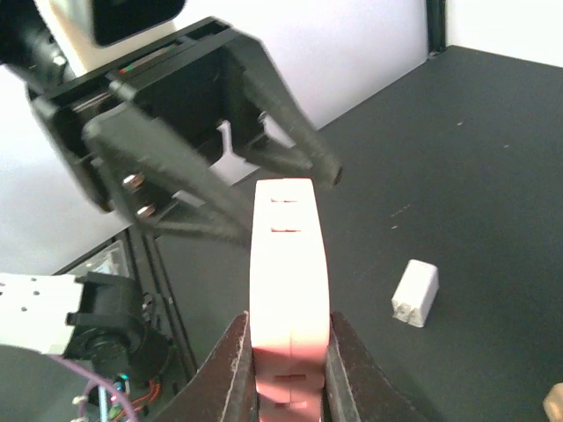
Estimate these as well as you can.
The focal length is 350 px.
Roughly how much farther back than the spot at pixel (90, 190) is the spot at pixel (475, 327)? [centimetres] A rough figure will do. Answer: It's 18 cm deeper.
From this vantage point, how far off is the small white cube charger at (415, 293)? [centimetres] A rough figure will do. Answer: Estimated at 34 cm.
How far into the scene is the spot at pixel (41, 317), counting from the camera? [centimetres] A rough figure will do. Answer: About 31 cm.
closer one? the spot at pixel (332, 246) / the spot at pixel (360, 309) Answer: Should be the spot at pixel (360, 309).
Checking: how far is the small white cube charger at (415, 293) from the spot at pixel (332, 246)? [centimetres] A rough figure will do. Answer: They're about 15 cm apart.
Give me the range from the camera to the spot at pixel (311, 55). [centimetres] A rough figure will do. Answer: Close to 66 cm.
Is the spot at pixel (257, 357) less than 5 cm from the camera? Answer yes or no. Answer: No
